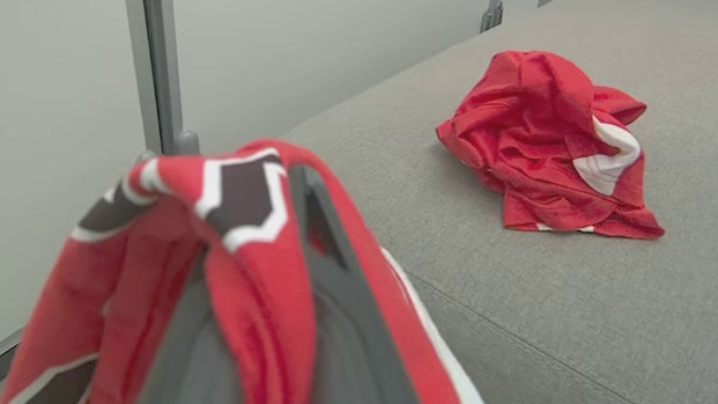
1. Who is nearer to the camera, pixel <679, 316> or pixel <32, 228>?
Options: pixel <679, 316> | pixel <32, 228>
pixel <679, 316>
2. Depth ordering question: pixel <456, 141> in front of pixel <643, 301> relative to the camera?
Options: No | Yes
No
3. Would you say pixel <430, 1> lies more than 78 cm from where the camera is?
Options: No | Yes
Yes
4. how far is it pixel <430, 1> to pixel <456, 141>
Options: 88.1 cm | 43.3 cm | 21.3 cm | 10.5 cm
88.1 cm
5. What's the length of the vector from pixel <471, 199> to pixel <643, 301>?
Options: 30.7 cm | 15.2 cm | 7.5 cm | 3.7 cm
15.2 cm
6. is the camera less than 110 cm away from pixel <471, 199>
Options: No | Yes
Yes
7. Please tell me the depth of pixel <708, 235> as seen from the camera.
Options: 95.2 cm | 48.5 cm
48.5 cm
